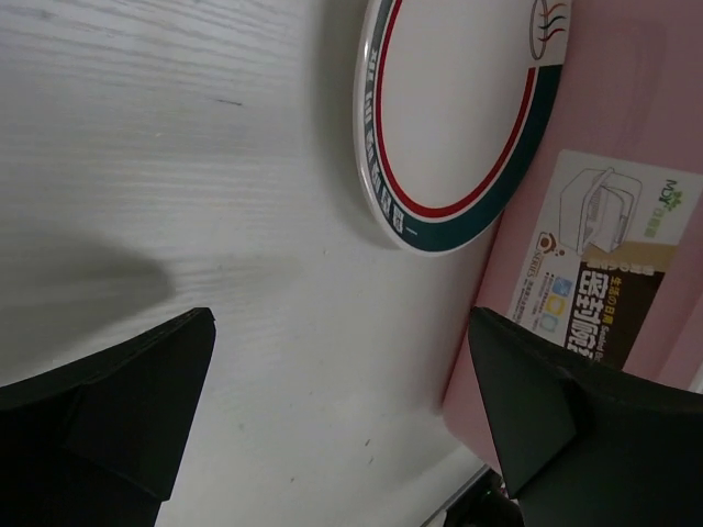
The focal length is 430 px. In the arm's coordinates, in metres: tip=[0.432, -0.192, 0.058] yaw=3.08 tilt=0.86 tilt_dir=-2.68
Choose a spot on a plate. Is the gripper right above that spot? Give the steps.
Plate: pixel (457, 76)
Where the gripper would land: (268, 275)
Error right in the image: about 0.115 m
Error up in the image: about 0.068 m
Image right, in the arm's axes = (cos(yaw), sin(yaw)) = (cos(3.08), sin(3.08)) = (-0.998, 0.062)
Image up, in the arm's axes = (-sin(yaw), cos(yaw)) = (-0.062, -0.998)
Move = error right * image right + error up * image up = 0.115 * (-0.998, 0.062) + 0.068 * (-0.062, -0.998) = (-0.119, -0.061) m
Goal = tip + move = (0.432, -0.192) + (-0.119, -0.061) = (0.313, -0.253) m
Length of the move = sqrt((-0.119)^2 + (-0.061)^2) = 0.134 m
Lined up (within 0.02 m)? 0.134 >= 0.02, so no
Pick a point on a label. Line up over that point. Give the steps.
Label: pixel (613, 216)
Where the gripper would land: (268, 275)
Error right in the image: about 0.193 m
Error up in the image: about -0.009 m (as if seen from straight overhead; perspective puts the point's pixel above the landing spot)
Image right, in the arm's axes = (cos(yaw), sin(yaw)) = (cos(3.08), sin(3.08)) = (-0.998, 0.062)
Image up, in the arm's axes = (-sin(yaw), cos(yaw)) = (-0.062, -0.998)
Move = error right * image right + error up * image up = 0.193 * (-0.998, 0.062) + (-0.009) * (-0.062, -0.998) = (-0.192, 0.021) m
Goal = tip + move = (0.432, -0.192) + (-0.192, 0.021) = (0.240, -0.171) m
Length of the move = sqrt((-0.192)^2 + 0.021^2) = 0.193 m
Lined up to begin with (within 0.02 m)? 0.193 >= 0.02, so no
